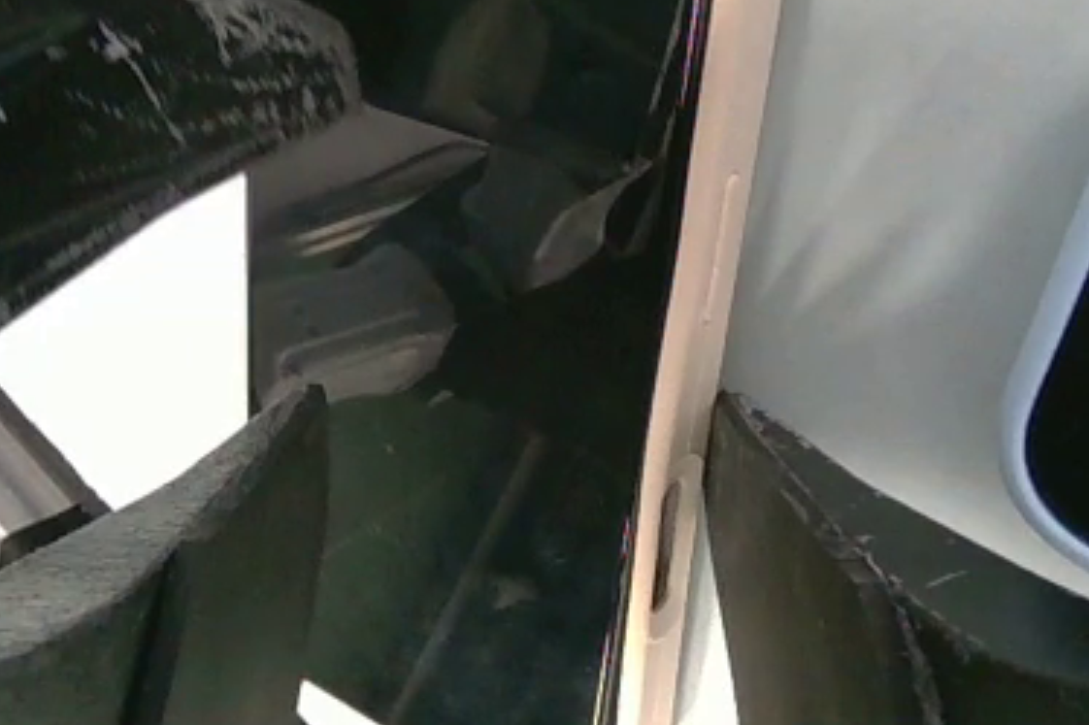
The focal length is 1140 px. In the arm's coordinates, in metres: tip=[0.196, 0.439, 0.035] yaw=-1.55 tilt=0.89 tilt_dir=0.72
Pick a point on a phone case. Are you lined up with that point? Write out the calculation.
Phone case: at (752, 18)
Going straight down, the gripper lands at: (516, 415)
Offset right in the picture: about 0.029 m
Offset up in the picture: about 0.050 m
Picture right, in the arm's axes = (cos(yaw), sin(yaw)) = (cos(-1.55), sin(-1.55)) = (0.021, -1.000)
Picture up, in the arm's axes = (-sin(yaw), cos(yaw)) = (1.000, 0.021)
Move = offset right * picture right + offset up * picture up = 0.029 * (0.021, -1.000) + 0.050 * (1.000, 0.021) = (0.051, -0.028) m
New position = tip + move = (0.196, 0.439) + (0.051, -0.028) = (0.247, 0.411) m
Distance to move = sqrt(0.051^2 + (-0.028)^2) = 0.058 m
Lined up (within 0.02 m)? 0.058 >= 0.02, so no
